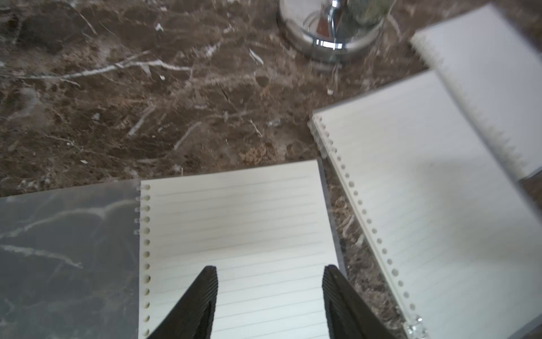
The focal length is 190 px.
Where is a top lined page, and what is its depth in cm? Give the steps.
Position in the image: (245, 221)
Edge pixels: (140, 249), (335, 249)
Size in the image = 335 − 140 = 195 px
True size ≈ 18.7 cm
Depth = focal length × true size / size in the image = 190 × 18.7 / 195 = 18.2 cm
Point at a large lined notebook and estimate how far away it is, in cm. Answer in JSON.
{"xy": [450, 223], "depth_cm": 19.6}
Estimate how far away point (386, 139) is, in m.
0.217
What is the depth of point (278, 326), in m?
0.168
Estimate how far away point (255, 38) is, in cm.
25.4
